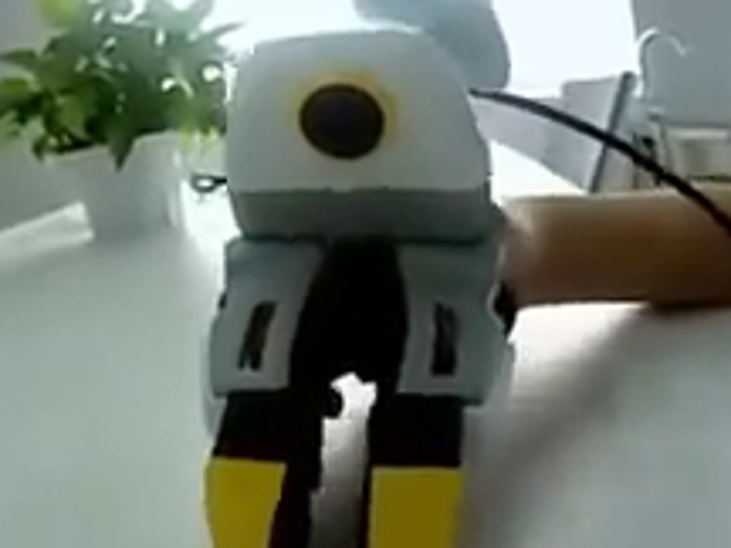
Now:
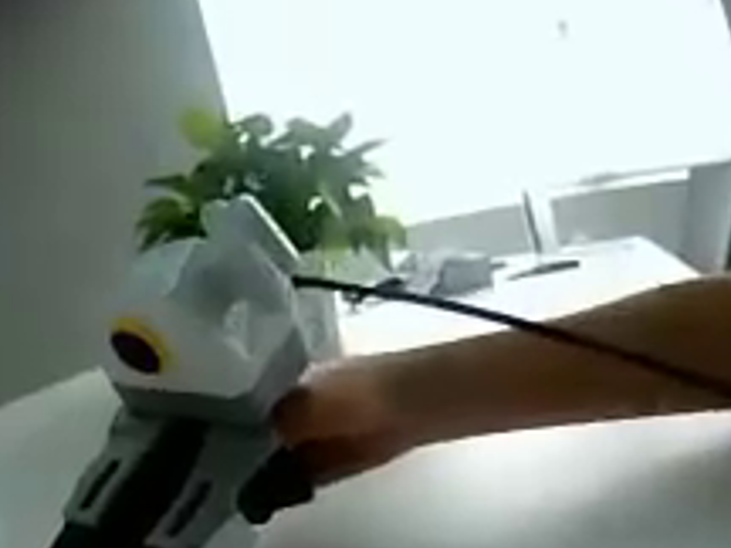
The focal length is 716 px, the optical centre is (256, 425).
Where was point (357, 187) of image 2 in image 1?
[211, 70]
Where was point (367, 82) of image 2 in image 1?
out of view
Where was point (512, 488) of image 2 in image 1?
hidden
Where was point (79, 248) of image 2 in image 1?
out of view
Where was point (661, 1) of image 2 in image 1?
out of view
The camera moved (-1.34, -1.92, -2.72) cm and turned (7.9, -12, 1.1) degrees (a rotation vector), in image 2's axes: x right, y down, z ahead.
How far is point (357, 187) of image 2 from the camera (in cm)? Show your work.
Match in image 1: (211, 70)
Lens distortion: too large to triangulate
Depth ≈ 96.7 cm
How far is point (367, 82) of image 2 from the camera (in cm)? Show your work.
Match in image 1: out of view, so can't triangulate
Depth ≈ 236.3 cm
